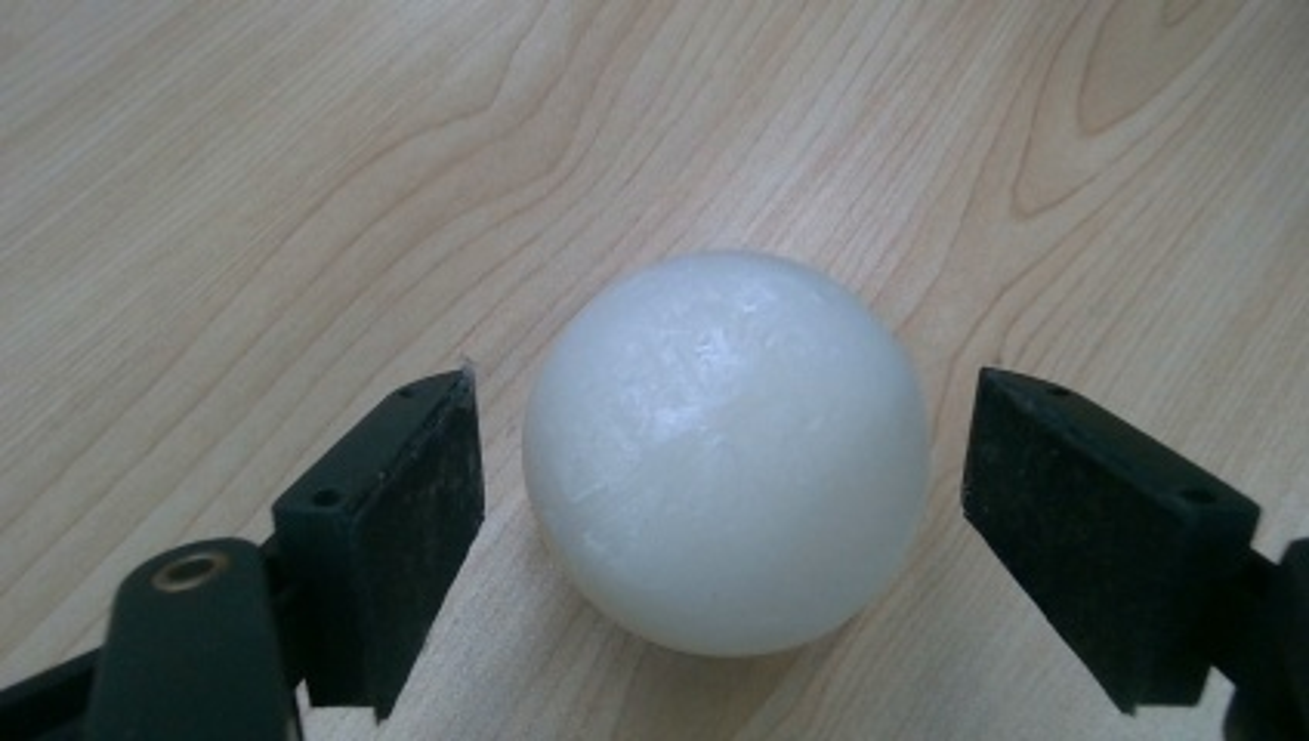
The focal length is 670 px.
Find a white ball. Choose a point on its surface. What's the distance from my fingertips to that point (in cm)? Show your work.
Where the fingertips would meet: pixel (711, 415), depth: about 11.4 cm
White ball: pixel (723, 427), depth: about 10.1 cm
Ahead = object depth - fingertip depth = 10.1 - 11.4 = -1.3 cm
Right of the fingertips: about 0.1 cm
Down from the fingertips: about 0.1 cm
Total distance = sqrt(ahead^2 + right^2 + down^2) = sqrt((-1.3)^2 + 0.1^2 + 0.1^2) = 1.3 cm
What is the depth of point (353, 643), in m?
0.067
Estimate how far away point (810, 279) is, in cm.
11.2
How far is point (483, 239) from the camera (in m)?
0.152
